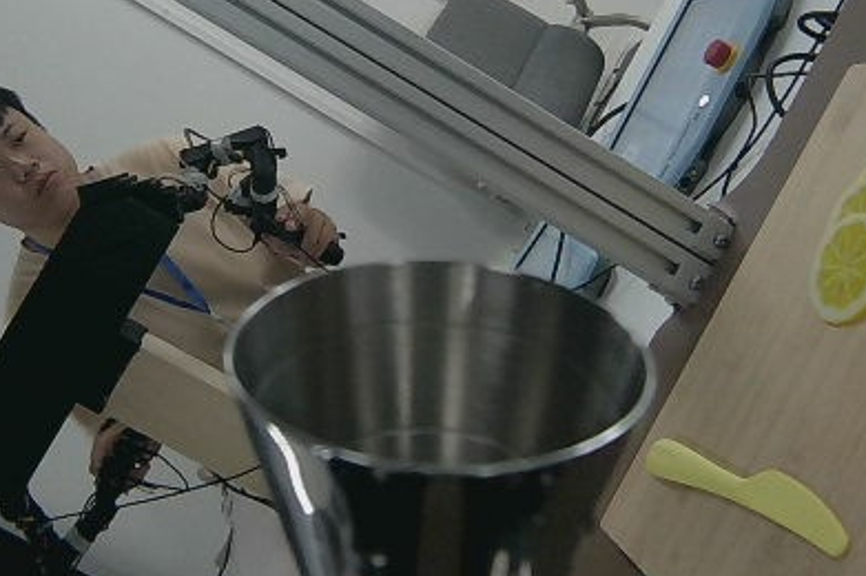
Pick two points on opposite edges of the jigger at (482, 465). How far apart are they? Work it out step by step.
Physical size ≈ 6.5 cm
Endpoints: (264, 465), (612, 465)
Apparent size = 612 - 264 = 348 px
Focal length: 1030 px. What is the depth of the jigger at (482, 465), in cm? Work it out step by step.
Distance = focal length × physical size / apparent size = 1030 × 6.5 / 348 = 19.2 cm
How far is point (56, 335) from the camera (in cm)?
125.3
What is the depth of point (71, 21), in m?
2.56
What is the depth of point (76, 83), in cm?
255.4
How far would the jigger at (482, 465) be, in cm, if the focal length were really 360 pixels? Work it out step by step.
Distance = focal length × physical size / apparent size = 360 × 6.5 / 348 = 6.7 cm
